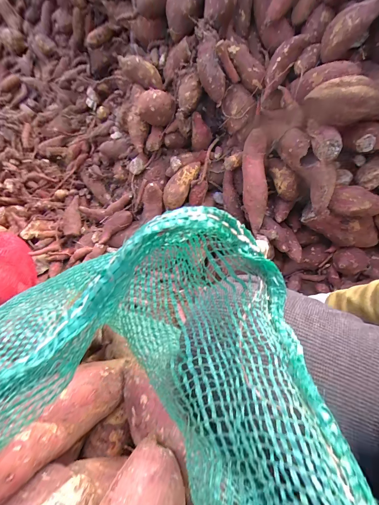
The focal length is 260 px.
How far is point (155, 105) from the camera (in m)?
0.537
